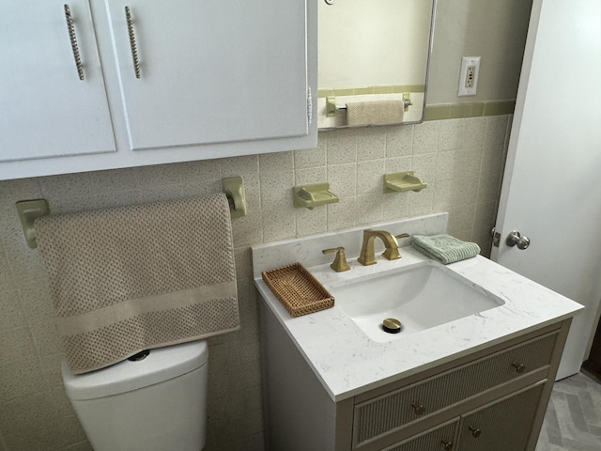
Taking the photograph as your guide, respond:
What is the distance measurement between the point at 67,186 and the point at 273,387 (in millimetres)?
853

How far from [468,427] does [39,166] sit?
1.20 metres

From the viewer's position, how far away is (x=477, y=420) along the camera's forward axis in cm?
108

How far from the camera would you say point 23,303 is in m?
0.99

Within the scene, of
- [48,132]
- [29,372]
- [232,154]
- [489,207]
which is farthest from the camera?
[489,207]

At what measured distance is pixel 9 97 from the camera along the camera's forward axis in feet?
2.17

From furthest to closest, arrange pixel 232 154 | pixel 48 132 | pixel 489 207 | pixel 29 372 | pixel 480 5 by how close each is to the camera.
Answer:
pixel 489 207
pixel 480 5
pixel 29 372
pixel 232 154
pixel 48 132

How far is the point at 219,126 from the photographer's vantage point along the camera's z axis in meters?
0.81

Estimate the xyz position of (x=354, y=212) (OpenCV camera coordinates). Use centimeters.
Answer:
(18, -4, 130)

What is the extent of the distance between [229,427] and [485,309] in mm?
942

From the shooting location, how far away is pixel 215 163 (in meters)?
1.07

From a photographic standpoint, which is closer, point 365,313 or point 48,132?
point 48,132

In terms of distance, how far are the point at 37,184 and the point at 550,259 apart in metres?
1.77

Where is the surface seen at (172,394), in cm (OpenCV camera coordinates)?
(-33, 43, 100)

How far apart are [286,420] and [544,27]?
4.76 ft

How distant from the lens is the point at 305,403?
1010mm

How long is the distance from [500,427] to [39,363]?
131cm

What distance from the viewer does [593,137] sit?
146 centimetres

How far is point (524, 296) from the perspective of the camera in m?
1.10

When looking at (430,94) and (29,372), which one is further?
(430,94)

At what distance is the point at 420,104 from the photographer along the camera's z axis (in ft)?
4.14

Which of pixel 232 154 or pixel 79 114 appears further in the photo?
pixel 232 154

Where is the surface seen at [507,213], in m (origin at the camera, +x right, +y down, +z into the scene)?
(0.75, -0.04, 1.42)
